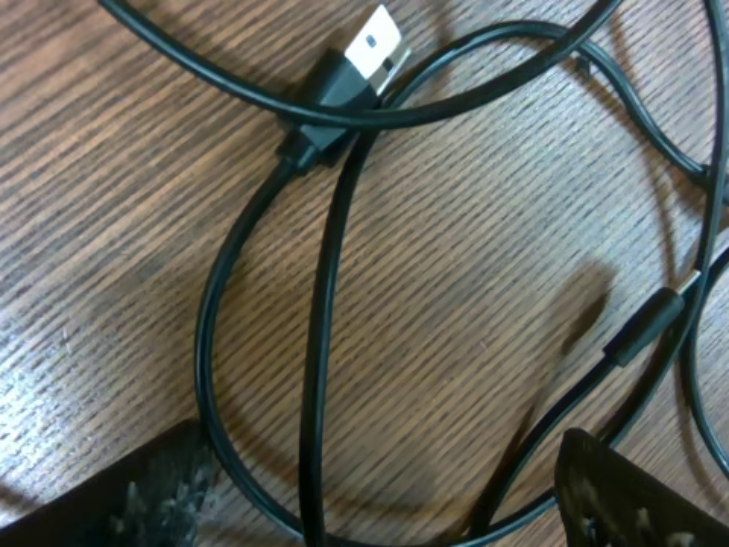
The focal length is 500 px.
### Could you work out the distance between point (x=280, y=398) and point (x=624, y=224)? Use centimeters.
9.6 centimeters.

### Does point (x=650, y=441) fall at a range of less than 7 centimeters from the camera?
No.

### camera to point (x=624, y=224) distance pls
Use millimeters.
124 millimeters.

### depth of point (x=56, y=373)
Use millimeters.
93 millimeters.

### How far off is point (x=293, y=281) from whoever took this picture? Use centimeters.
10.3 centimeters.

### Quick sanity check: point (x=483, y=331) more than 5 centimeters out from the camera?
Yes.

